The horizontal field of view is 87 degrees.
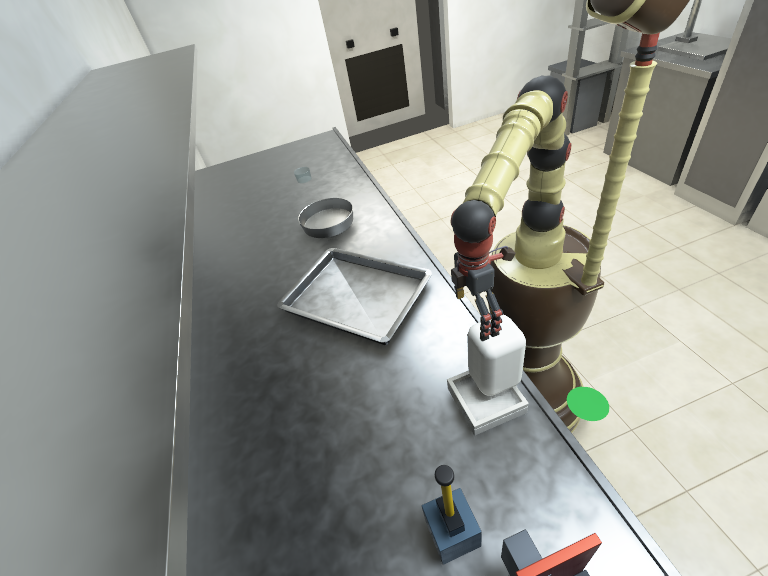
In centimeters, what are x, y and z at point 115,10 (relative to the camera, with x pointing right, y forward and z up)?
(-185.0, 277.7, 191.2)

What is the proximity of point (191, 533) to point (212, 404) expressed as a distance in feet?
1.294

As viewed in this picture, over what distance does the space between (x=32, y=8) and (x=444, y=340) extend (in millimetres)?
2026

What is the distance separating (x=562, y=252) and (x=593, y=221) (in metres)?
1.951

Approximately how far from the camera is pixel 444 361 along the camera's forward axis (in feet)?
4.377

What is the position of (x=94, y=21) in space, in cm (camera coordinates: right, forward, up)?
(-161.3, 224.7, 148.5)

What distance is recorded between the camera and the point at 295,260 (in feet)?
6.150

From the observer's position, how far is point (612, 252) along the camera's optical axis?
110.87 inches

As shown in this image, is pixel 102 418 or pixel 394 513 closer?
pixel 102 418

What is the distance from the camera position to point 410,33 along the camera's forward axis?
179.38 inches

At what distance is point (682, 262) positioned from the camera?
264.5 cm

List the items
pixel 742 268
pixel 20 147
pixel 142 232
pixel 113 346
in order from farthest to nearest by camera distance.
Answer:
1. pixel 742 268
2. pixel 20 147
3. pixel 142 232
4. pixel 113 346

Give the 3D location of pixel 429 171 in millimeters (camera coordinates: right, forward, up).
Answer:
(460, 4077, 1178)

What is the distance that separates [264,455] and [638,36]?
4.736 m

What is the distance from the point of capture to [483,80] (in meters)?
4.498

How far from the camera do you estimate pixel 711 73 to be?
2665mm

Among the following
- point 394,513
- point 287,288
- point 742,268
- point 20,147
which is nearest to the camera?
point 394,513

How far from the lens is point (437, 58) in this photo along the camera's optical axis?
4893 millimetres

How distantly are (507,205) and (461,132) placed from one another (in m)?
1.615

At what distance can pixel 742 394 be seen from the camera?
1963 millimetres

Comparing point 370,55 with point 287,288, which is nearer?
point 287,288

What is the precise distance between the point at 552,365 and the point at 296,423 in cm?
111.9

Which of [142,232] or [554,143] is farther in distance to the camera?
[554,143]
